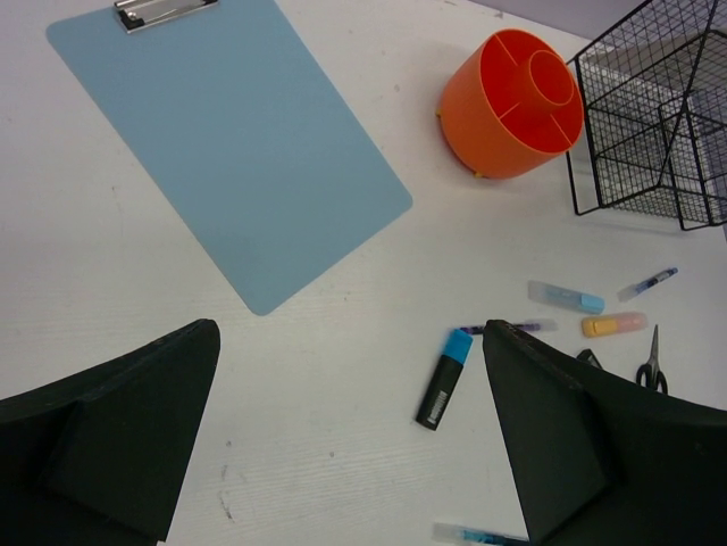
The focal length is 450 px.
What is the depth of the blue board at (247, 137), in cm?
42.8
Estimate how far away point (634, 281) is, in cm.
62.7
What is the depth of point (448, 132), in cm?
50.5
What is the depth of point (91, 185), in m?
0.363
